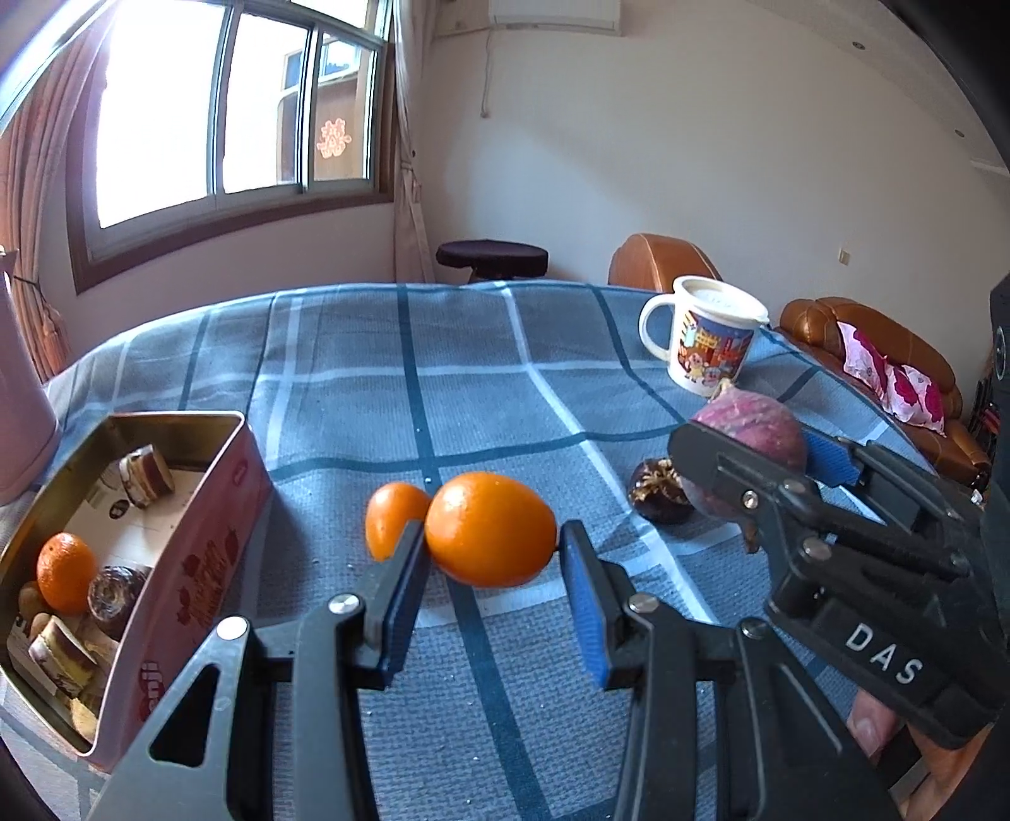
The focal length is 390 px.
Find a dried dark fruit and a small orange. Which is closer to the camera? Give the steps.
Dried dark fruit: pixel (657, 494), depth ~ 19.5 cm
Small orange: pixel (489, 531), depth ~ 10.0 cm
Compare the depths: 10.0 < 19.5
Answer: small orange
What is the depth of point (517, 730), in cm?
11.3
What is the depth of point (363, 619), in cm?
7.3
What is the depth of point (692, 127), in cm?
153.8
